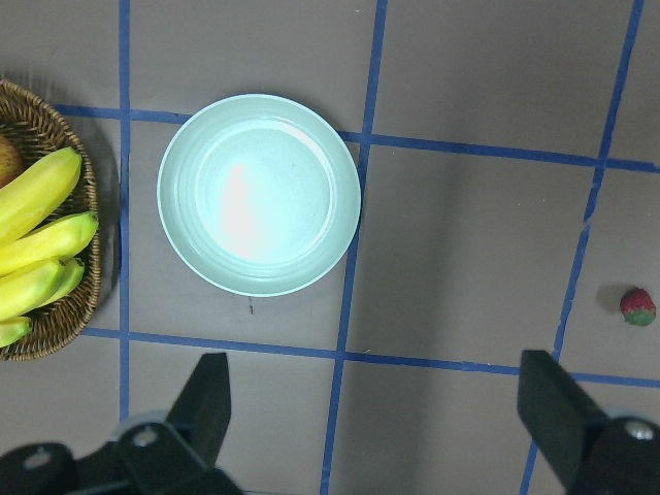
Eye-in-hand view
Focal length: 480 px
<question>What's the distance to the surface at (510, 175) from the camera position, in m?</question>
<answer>Approximately 0.48 m</answer>
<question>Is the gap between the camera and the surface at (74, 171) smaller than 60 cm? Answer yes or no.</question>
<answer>Yes</answer>
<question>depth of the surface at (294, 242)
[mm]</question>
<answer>Approximately 490 mm</answer>
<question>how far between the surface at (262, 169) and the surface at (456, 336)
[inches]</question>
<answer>Approximately 11 in</answer>
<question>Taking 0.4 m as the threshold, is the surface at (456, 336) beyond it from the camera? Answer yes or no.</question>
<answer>Yes</answer>
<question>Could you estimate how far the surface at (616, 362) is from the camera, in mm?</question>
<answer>Approximately 534 mm</answer>
